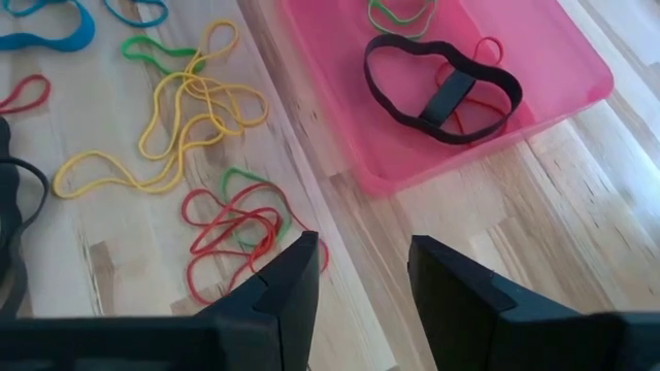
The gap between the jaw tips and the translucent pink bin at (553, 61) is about 12 inches.
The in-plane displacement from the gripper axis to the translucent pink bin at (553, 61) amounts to 7 inches right and 2 inches up.
